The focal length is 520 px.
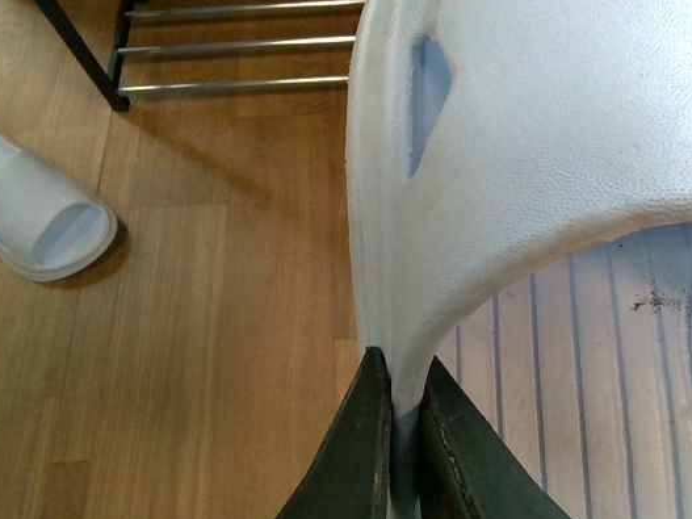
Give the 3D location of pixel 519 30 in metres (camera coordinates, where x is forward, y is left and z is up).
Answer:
(0.078, -0.026, 0.035)

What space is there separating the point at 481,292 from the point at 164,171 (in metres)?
0.642

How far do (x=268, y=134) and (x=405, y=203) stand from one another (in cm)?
60.6

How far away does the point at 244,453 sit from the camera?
0.529 metres

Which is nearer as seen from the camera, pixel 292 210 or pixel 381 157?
pixel 381 157

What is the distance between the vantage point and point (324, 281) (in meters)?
0.591

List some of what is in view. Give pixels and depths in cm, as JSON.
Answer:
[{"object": "held slipper", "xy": [596, 97], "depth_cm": 6.7}]

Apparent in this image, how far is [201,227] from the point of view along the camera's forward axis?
0.624 meters

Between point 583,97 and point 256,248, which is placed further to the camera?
point 256,248

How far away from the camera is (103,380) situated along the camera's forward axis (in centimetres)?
56.8

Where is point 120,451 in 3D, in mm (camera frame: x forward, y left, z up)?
(539, 229, -195)

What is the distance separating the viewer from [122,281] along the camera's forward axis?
607 millimetres

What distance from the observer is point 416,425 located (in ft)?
0.261

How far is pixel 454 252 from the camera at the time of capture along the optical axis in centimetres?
7.3

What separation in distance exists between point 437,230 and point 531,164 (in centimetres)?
1.7

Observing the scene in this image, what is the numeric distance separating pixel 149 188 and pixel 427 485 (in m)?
0.634

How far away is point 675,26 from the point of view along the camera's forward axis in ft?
0.220

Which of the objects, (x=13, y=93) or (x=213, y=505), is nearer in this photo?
(x=213, y=505)
